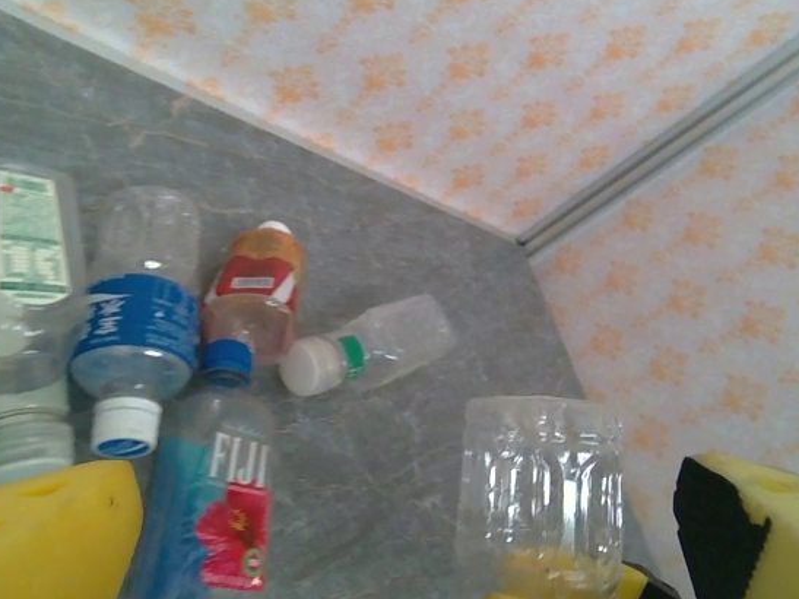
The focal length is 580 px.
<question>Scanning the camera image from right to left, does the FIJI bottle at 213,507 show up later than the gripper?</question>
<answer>yes</answer>
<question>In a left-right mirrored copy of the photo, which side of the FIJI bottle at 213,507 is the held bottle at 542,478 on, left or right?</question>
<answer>left</answer>
